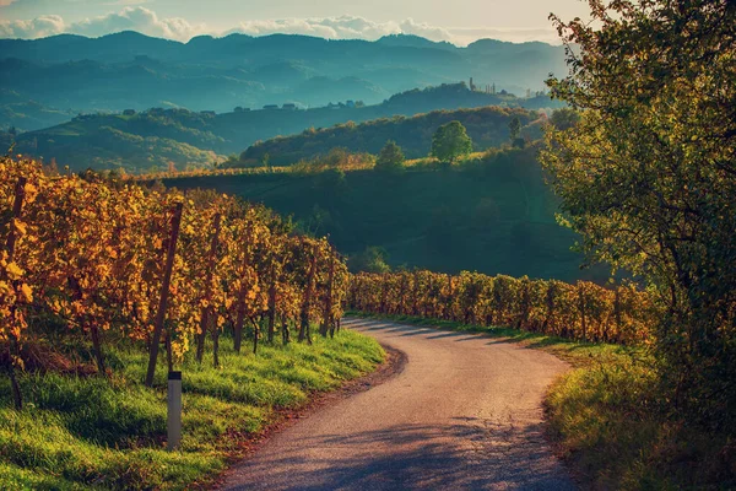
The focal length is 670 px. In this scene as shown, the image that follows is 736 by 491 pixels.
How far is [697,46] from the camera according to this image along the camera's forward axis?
9320 mm

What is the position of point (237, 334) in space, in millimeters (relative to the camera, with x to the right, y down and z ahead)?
(-3749, 2552, 19141)

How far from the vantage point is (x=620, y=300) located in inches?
1481

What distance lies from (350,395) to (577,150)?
8531 mm

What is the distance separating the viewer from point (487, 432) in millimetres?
13250

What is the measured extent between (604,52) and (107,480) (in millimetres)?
9576

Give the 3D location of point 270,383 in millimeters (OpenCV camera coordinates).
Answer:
(-2394, 3388, 16375)

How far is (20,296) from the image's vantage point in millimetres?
11250

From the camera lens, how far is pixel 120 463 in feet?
30.7

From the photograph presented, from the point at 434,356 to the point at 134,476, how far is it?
20.4 metres

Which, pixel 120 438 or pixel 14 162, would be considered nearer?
pixel 120 438

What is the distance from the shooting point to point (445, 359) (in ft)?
90.5

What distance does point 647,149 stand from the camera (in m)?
11.7

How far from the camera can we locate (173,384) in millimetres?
10820

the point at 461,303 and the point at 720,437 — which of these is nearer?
the point at 720,437

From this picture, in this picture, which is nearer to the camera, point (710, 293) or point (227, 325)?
point (710, 293)

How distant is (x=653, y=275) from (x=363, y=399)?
7.54m

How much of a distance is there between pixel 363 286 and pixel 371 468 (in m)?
57.2

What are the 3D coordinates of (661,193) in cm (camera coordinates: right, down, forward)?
(507, -90, 1150)

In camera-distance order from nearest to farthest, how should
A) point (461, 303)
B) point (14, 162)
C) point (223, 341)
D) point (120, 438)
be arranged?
point (120, 438), point (14, 162), point (223, 341), point (461, 303)

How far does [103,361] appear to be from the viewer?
13.5 m

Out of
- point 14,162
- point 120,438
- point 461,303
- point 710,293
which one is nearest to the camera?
point 710,293

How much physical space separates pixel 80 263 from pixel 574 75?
34.4 feet
